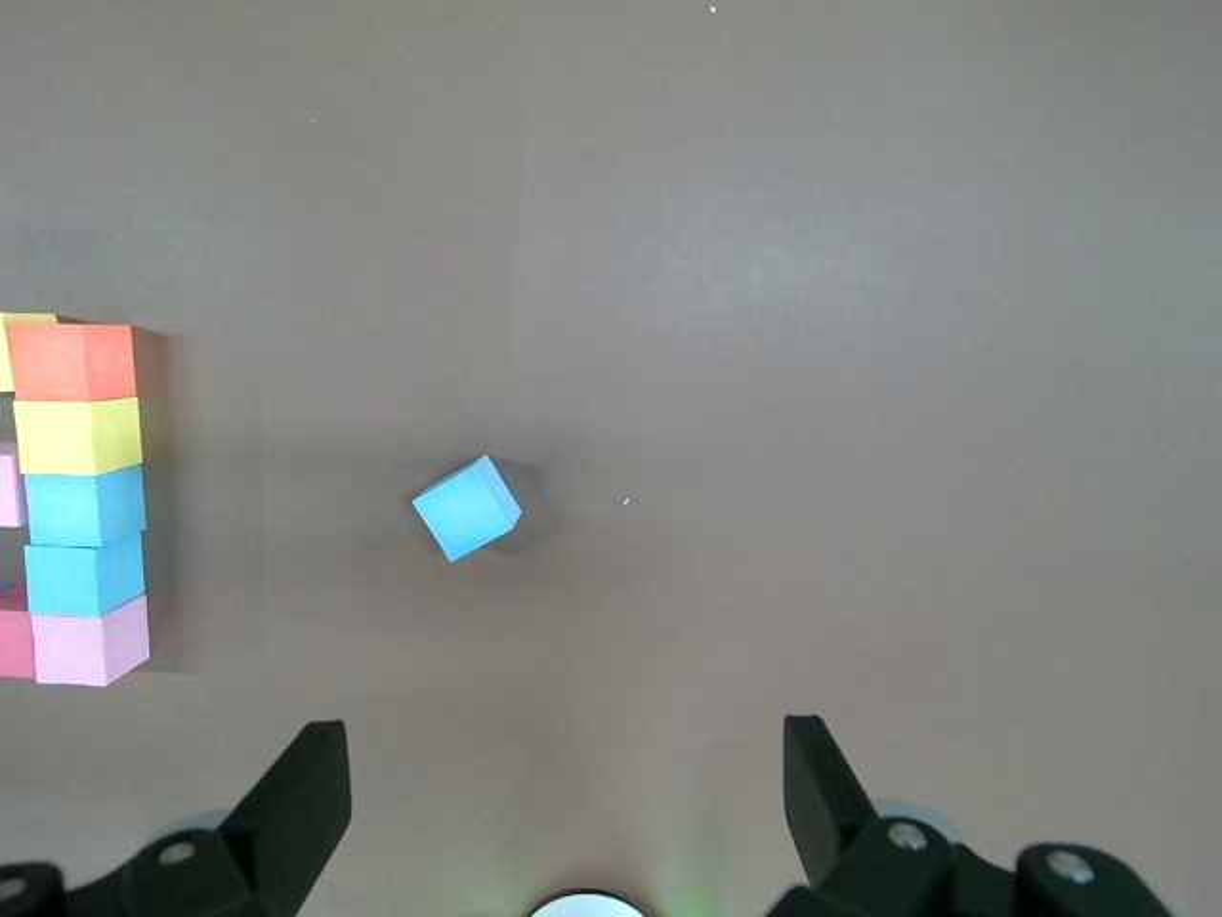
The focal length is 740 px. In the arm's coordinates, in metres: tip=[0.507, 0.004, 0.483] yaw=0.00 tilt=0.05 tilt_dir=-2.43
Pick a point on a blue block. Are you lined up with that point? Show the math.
Blue block: at (468, 511)
Going straight down, the gripper lands at: (618, 446)
Error right in the image: about -0.120 m
Error up in the image: about -0.043 m
Image right, in the arm's axes = (cos(yaw), sin(yaw)) = (cos(0.00), sin(0.00)) = (1.000, 0.000)
Image up, in the arm's axes = (-sin(yaw), cos(yaw)) = (0.000, 1.000)
Move = error right * image right + error up * image up = -0.120 * (1.000, 0.000) + (-0.043) * (0.000, 1.000) = (-0.120, -0.043) m
New position = tip + move = (0.507, 0.004) + (-0.120, -0.043) = (0.387, -0.039) m
Length of the move = sqrt((-0.120)^2 + (-0.043)^2) = 0.127 m
Lined up (within 0.02 m)? 0.127 >= 0.02, so no
